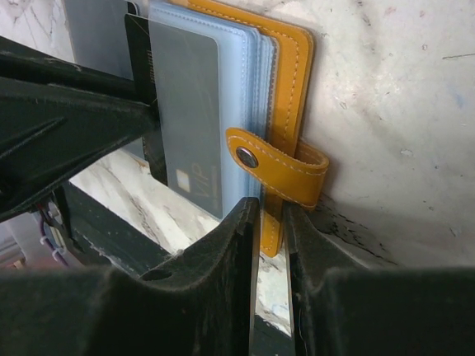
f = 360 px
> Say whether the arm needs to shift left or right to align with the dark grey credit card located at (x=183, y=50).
Left, that's it.
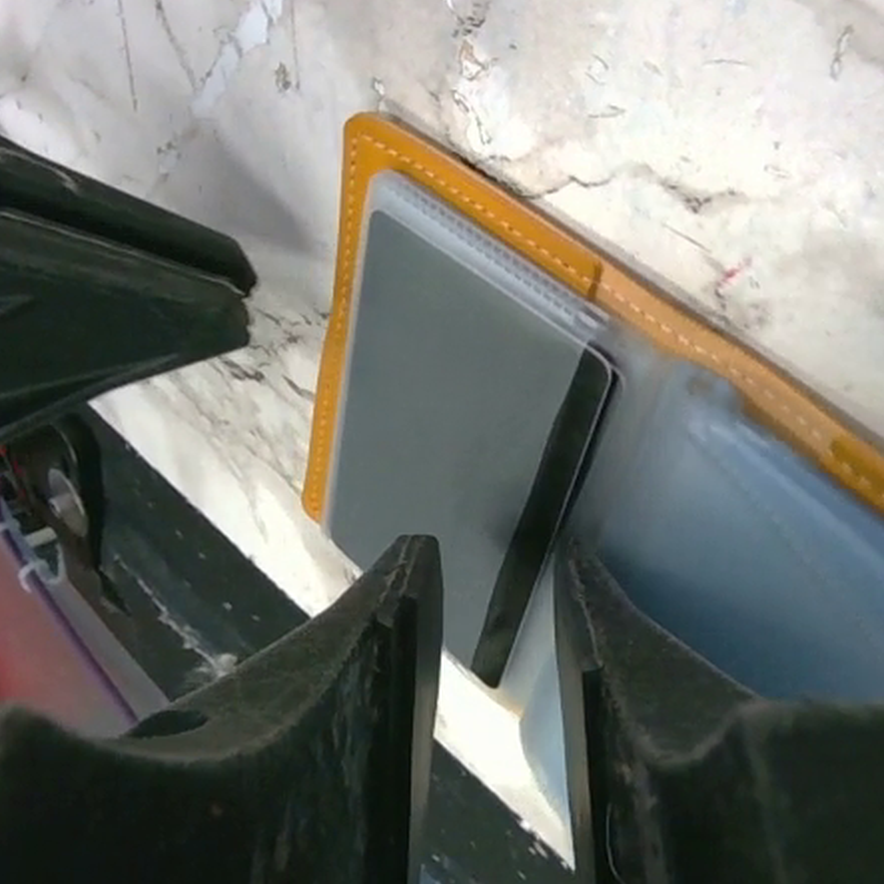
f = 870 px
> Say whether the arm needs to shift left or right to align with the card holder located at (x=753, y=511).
Right, that's it.
